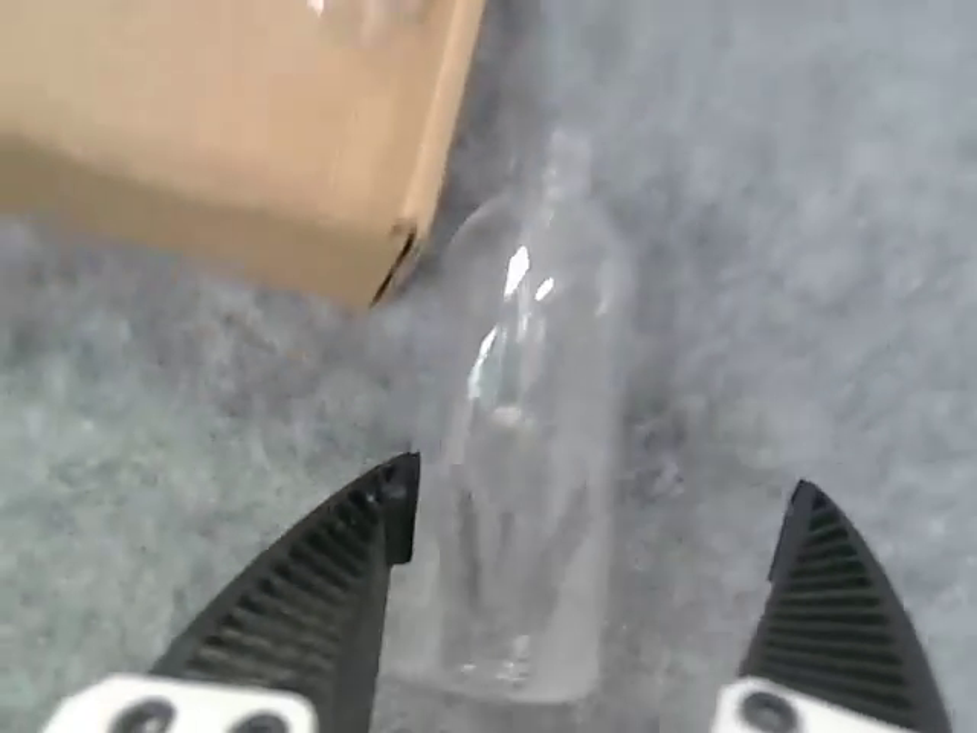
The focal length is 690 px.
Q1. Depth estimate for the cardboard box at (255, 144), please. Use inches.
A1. 6 in

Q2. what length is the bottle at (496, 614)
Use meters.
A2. 0.12 m

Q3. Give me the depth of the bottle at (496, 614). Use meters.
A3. 0.16 m

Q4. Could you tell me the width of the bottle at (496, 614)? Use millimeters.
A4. 45 mm

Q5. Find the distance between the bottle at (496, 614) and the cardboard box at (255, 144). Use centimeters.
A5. 12 cm

